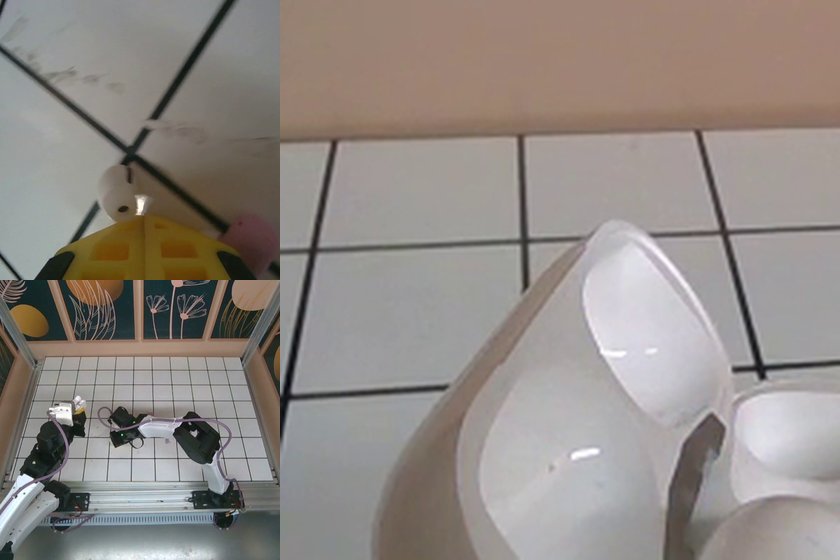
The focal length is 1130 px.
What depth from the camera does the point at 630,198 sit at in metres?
0.596

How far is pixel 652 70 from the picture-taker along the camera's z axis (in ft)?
2.071

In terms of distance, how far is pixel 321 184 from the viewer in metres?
0.611

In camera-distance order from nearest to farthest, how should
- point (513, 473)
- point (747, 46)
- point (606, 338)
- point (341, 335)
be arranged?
point (513, 473), point (606, 338), point (341, 335), point (747, 46)

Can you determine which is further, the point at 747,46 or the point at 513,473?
the point at 747,46

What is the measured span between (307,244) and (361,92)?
105mm

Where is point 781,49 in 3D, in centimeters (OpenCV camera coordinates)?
(12.4, -13.0, 62.6)

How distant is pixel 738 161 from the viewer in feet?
2.037

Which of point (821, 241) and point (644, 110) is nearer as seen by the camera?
point (821, 241)

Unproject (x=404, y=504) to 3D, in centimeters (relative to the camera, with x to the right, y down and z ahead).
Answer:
(-1.0, 1.4, 7.4)

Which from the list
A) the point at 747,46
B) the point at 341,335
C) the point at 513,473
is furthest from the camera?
the point at 747,46

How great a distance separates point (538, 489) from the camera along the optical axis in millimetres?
78

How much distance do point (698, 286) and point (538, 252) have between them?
0.081 meters

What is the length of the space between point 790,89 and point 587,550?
0.593m

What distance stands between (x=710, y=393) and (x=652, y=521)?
0.025 metres

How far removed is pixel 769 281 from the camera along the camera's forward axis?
1.767 feet

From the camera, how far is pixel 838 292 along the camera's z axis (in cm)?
52.9

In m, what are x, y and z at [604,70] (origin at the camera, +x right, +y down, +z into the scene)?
(0.026, -0.116, 0.630)

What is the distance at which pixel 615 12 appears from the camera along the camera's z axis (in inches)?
24.02

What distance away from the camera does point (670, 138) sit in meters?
0.641

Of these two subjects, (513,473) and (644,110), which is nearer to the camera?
(513,473)

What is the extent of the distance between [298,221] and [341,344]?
0.321 ft
